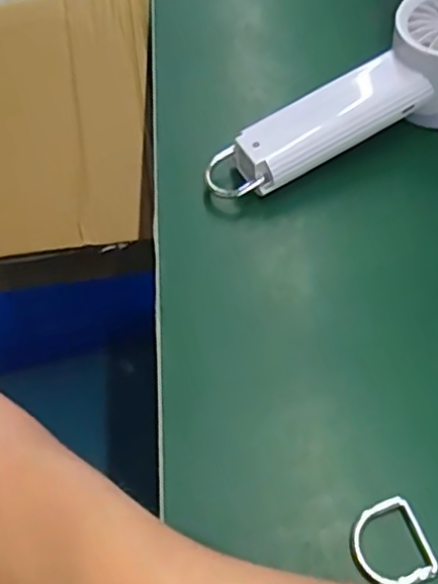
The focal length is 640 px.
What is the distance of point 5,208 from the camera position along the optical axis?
2.221ft

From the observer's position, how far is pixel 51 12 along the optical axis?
0.531m

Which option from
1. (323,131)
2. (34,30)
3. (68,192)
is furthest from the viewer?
(68,192)

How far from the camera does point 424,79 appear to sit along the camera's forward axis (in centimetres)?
37.0

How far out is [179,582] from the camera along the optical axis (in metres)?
0.205

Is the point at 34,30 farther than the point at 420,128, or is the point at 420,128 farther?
the point at 34,30

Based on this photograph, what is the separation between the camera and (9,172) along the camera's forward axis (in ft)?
2.117

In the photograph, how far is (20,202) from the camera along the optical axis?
0.671 m

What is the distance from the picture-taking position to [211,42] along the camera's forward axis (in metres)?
0.658

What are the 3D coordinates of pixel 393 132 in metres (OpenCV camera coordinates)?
(0.107, -0.097, 0.390)

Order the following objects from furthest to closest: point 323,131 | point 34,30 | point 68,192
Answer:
point 68,192 → point 34,30 → point 323,131

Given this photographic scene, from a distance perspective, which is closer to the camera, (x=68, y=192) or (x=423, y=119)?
(x=423, y=119)

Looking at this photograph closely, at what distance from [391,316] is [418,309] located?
0.050 feet

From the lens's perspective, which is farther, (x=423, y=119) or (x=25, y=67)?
(x=25, y=67)

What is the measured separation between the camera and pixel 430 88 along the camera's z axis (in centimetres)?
37.3

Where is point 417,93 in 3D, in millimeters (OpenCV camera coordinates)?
(115, -116, 371)

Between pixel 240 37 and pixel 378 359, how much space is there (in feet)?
1.406

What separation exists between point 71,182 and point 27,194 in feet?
0.177

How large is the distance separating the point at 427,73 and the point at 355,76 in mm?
41

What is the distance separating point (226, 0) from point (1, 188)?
296 millimetres

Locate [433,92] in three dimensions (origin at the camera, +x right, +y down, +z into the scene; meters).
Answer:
(0.127, -0.118, 0.377)

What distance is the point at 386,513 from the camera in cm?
28.1

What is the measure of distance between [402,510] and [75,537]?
0.141 m
